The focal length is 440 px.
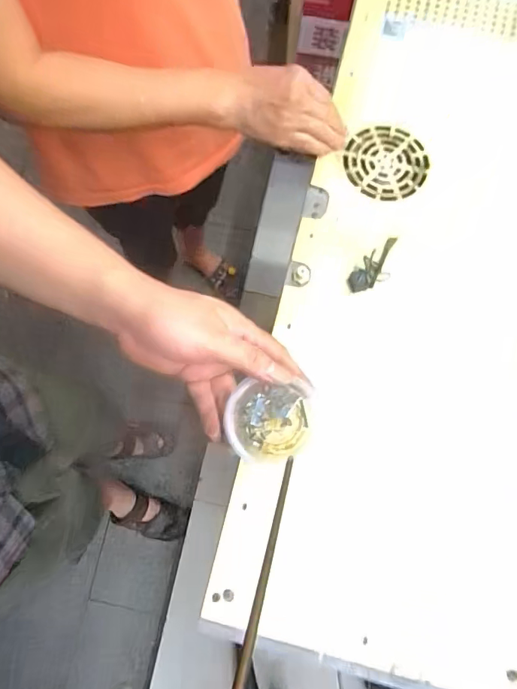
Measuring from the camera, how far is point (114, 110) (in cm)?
46.9

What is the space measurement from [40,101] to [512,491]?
0.603 m

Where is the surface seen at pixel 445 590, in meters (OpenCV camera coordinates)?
(0.176, 0.234, 0.402)

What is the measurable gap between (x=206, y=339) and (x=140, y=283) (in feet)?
0.213

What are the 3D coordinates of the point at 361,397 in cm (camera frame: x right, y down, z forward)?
(10.7, 5.7, 45.9)

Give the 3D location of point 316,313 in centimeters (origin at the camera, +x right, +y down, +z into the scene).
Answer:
(6.1, -3.0, 47.9)

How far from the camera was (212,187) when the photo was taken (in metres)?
1.063

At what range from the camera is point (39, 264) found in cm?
32.6

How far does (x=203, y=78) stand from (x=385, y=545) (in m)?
0.505

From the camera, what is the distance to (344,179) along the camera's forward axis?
526 millimetres

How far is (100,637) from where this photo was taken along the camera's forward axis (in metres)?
1.157

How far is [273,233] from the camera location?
1303 mm

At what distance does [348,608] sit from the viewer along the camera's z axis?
15.56 inches

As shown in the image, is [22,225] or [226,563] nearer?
[22,225]

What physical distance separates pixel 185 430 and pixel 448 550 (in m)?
0.947

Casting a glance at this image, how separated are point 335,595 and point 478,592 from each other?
0.133m

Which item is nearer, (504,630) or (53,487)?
(504,630)

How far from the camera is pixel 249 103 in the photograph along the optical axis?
48.4cm

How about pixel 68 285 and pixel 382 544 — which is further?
pixel 382 544

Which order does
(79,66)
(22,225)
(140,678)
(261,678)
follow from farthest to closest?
(140,678) > (261,678) > (79,66) > (22,225)

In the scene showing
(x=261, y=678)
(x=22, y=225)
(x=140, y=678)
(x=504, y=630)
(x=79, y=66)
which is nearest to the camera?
(x=22, y=225)

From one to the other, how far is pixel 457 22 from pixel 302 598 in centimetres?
69.7

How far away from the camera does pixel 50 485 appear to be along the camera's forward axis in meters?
0.642
